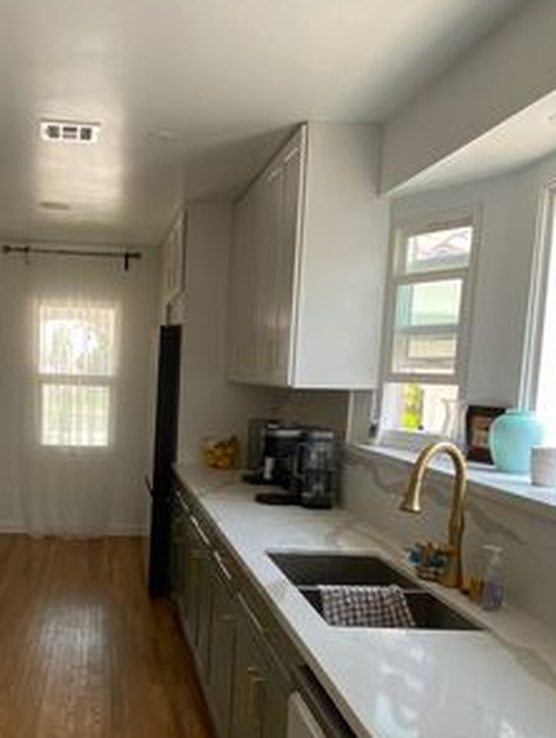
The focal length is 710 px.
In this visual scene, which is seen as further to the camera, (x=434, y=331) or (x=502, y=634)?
(x=434, y=331)

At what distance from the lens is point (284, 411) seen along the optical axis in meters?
4.31

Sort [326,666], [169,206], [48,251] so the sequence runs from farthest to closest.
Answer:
[48,251] > [169,206] > [326,666]

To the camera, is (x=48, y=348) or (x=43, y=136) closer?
(x=43, y=136)

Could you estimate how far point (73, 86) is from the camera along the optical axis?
107 inches

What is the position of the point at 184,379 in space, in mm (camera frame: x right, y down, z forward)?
(-615, 87, 4383)

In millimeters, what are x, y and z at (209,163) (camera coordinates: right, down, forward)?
(-394, -1011, 3767)

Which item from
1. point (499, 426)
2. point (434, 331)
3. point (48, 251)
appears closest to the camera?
point (499, 426)

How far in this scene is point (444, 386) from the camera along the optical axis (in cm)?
296

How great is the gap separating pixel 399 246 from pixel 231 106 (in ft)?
2.95

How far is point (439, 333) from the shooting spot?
301 cm

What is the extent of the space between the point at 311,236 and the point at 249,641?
5.65 ft

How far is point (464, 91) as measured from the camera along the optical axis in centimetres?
252

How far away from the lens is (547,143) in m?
2.47

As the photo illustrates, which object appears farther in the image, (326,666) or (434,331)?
(434,331)

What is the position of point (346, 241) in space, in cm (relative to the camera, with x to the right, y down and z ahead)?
(25, -50, 318)

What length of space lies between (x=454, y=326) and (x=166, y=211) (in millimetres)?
2578

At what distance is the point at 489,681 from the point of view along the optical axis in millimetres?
1481

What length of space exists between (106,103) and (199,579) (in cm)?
212

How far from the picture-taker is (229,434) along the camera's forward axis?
14.6ft

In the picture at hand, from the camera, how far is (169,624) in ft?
13.5

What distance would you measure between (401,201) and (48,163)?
5.99 ft

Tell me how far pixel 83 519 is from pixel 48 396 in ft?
3.79
